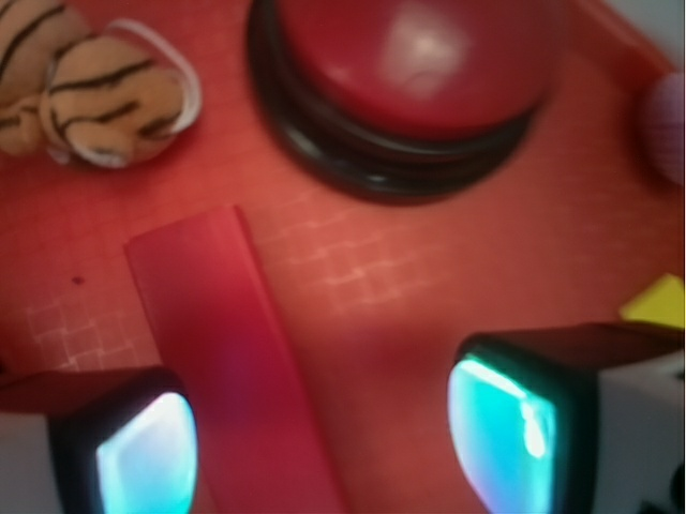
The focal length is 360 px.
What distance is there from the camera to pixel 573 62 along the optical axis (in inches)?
4.50

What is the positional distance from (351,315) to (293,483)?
0.043 m

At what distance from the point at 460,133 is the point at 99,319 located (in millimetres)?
101

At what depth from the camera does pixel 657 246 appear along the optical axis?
0.111 m

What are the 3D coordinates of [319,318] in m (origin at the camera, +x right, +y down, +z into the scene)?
(-0.002, 0.016, 0.097)

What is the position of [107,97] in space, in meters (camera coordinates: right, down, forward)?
(-0.046, -0.034, 0.071)

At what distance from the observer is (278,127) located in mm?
92

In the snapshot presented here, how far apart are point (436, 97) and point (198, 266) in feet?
0.207

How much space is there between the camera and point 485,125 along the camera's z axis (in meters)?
0.075

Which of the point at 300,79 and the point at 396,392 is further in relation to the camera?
the point at 396,392

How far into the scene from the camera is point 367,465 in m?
0.095

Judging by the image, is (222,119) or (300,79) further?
(222,119)

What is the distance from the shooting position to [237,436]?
77 mm

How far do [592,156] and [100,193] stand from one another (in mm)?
153

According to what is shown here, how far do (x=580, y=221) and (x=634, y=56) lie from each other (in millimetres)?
65

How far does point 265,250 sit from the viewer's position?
0.097 meters

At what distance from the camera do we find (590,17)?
107mm

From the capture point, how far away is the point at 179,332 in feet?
0.257

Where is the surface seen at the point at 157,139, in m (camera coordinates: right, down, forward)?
(-0.040, -0.029, 0.082)

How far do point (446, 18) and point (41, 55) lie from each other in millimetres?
84

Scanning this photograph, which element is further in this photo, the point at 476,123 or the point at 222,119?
the point at 222,119
